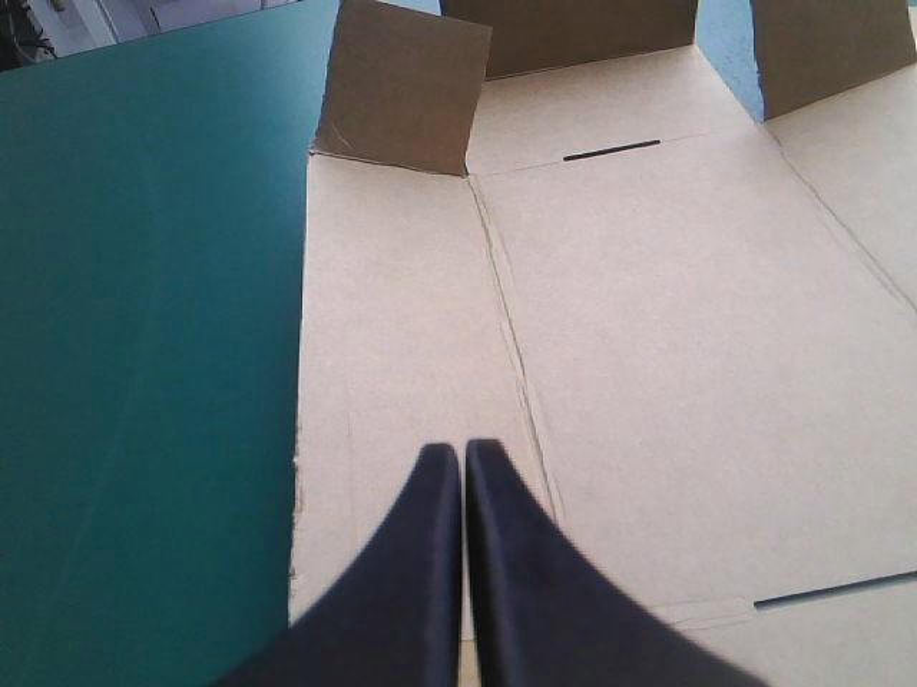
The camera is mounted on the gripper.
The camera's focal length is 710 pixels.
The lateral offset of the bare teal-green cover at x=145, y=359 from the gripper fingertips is 16 centimeters to the left.
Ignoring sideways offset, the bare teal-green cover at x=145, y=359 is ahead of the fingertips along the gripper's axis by 23 centimeters.
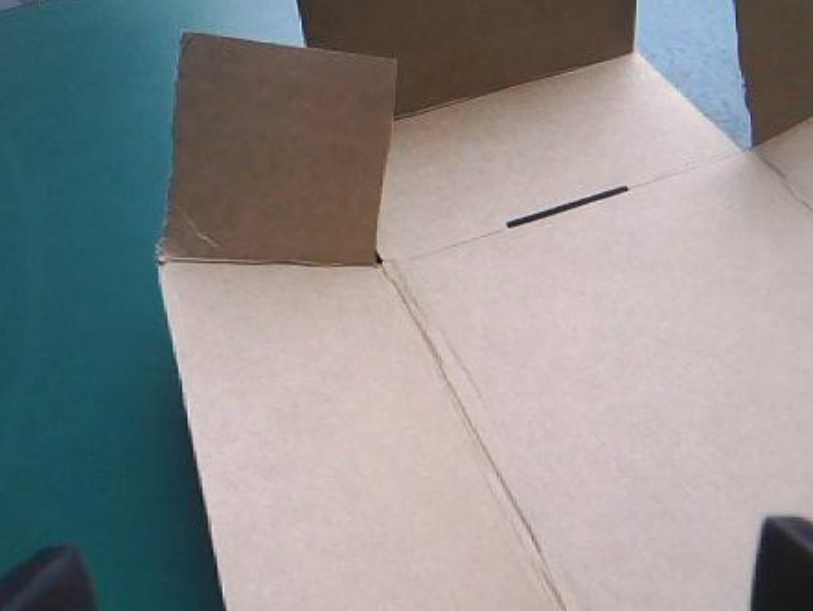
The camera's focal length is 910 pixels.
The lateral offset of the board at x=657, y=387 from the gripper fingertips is 9 centimeters to the right.
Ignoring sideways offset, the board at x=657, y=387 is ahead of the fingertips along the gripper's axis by 21 centimeters.
